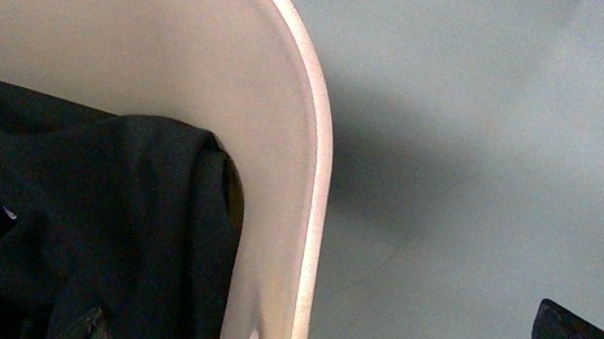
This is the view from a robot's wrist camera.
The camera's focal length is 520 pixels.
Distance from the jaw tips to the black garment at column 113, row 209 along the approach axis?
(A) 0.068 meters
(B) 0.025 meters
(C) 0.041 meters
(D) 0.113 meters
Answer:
(D)
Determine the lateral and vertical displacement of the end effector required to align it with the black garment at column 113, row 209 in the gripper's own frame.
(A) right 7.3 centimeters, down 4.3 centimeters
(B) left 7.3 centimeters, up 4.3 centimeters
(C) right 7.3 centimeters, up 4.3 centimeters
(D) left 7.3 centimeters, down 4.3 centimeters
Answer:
(D)
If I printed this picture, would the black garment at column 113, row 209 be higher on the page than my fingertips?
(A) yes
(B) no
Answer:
(A)
